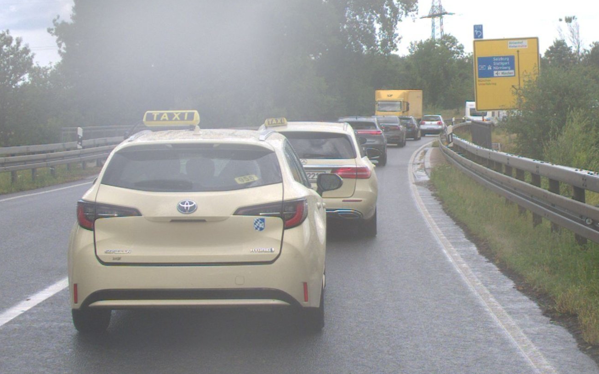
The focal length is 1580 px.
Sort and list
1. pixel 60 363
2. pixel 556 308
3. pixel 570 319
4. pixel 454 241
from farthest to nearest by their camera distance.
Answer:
1. pixel 454 241
2. pixel 556 308
3. pixel 570 319
4. pixel 60 363

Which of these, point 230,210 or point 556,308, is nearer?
point 230,210

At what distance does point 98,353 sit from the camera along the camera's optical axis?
10.4 metres

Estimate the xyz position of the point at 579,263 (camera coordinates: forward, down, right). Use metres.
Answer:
(15.27, 0.73, 2.72)

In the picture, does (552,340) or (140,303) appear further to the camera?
(552,340)

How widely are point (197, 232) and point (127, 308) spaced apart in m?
0.67

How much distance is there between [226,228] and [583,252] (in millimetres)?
6751

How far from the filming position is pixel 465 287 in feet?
47.1

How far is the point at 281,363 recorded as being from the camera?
1027cm

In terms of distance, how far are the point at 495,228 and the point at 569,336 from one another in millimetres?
9529

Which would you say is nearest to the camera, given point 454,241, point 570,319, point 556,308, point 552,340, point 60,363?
point 60,363

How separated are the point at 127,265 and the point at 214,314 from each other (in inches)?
25.4

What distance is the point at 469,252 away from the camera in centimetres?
1801

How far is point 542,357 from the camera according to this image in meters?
10.2

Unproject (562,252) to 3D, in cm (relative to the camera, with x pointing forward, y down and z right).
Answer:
(1645, 68, 276)

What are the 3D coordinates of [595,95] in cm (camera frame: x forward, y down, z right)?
(3826, -222, 722)

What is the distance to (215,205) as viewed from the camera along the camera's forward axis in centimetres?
1017

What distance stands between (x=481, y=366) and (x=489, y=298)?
366 centimetres

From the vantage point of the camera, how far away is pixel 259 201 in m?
10.3

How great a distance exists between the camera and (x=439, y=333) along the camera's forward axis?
1153cm

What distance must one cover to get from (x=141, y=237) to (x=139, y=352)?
2.61 ft

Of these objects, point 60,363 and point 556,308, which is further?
point 556,308

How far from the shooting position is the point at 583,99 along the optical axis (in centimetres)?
3788
